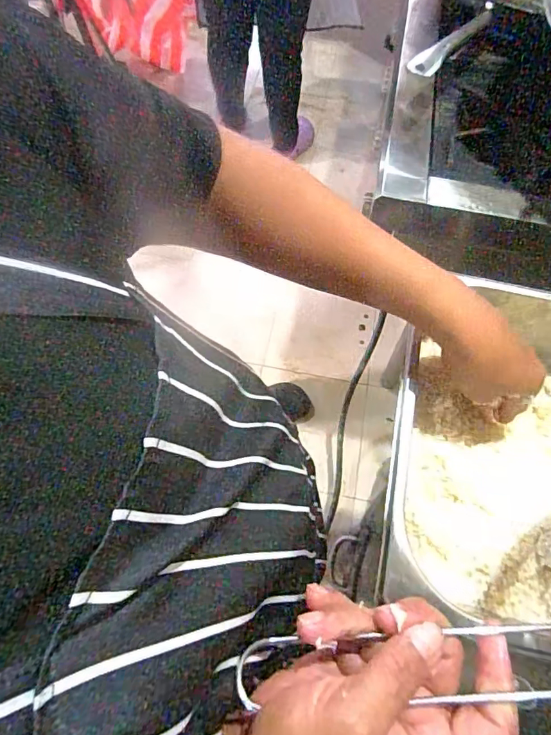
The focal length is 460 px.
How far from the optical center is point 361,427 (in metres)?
1.306

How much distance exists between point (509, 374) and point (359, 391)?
1032 millimetres

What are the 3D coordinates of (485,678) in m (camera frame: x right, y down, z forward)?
(0.102, 0.140, 0.233)

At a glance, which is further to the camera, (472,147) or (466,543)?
(472,147)

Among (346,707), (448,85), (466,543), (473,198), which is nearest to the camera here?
(346,707)

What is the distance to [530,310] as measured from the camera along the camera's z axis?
1.278ft

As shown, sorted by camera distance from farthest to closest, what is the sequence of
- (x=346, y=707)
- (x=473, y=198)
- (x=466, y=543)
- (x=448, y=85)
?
1. (x=448, y=85)
2. (x=473, y=198)
3. (x=466, y=543)
4. (x=346, y=707)

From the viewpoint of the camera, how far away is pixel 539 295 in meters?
0.374

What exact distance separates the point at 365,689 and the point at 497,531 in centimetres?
18.1

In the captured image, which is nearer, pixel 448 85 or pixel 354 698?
pixel 354 698

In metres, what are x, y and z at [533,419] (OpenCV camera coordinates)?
(0.241, 0.040, 0.413)

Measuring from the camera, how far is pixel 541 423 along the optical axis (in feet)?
1.349

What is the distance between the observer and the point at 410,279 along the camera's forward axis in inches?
11.67

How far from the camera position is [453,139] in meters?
0.638

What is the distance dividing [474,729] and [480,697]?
1.3cm

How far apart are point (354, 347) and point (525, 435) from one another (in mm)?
977

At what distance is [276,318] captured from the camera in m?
1.497

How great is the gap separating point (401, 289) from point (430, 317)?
2.7cm

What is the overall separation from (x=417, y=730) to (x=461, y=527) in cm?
15.5

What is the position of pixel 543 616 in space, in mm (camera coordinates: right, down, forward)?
(187, 161, 328)

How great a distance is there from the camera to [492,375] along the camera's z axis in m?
0.315

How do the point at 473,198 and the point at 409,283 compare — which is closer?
the point at 409,283

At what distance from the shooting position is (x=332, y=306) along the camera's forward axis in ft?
4.678
